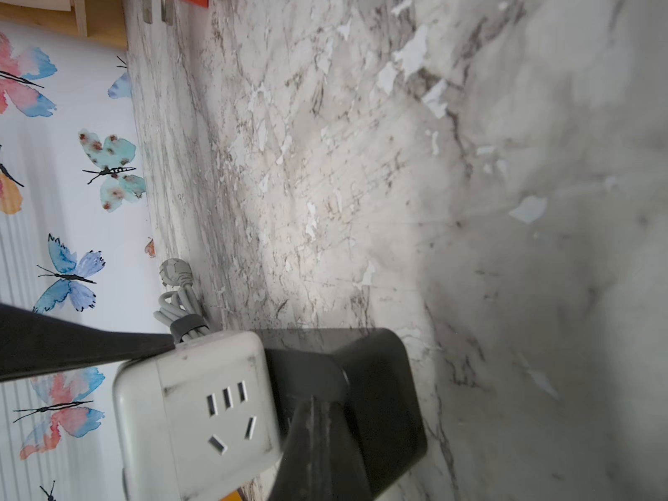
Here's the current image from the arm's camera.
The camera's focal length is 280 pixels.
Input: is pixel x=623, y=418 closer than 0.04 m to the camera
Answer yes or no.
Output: No
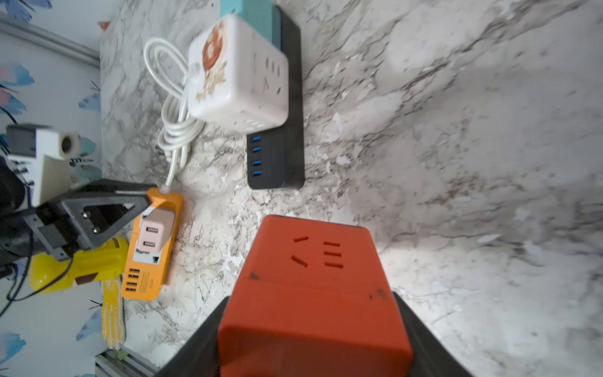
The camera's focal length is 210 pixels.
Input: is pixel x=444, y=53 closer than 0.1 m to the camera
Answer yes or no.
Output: No
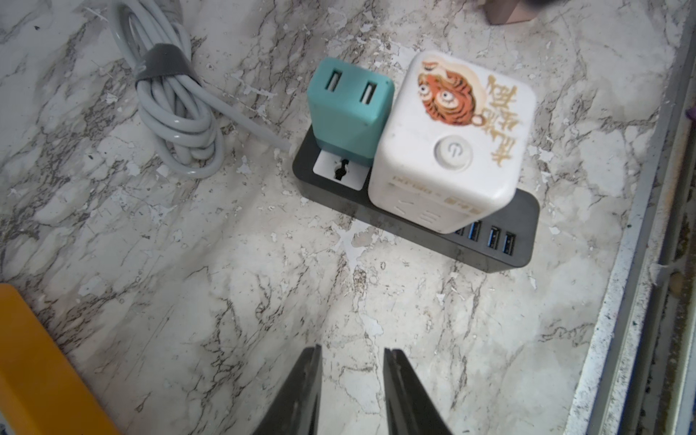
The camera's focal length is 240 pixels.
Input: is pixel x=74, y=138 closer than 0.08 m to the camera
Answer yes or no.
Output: No
